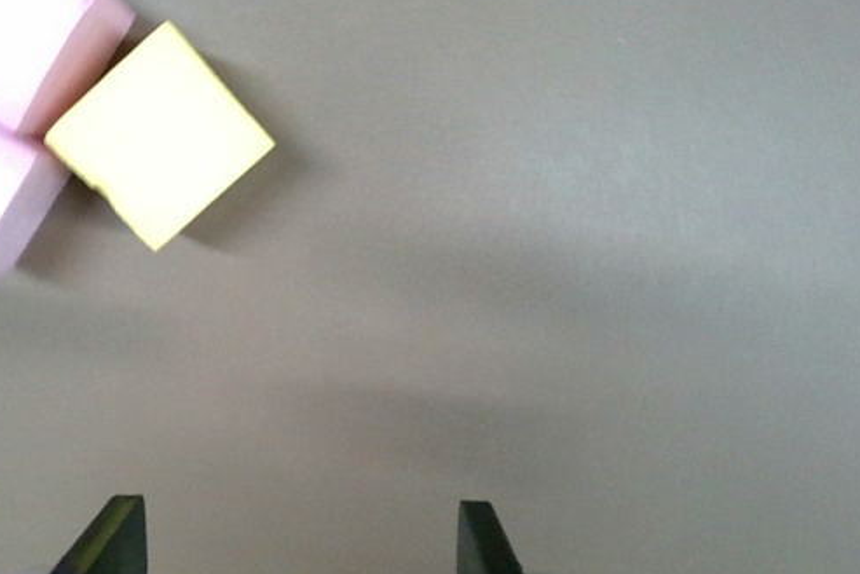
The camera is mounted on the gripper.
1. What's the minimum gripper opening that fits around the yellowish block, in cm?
Approximately 6.2cm.
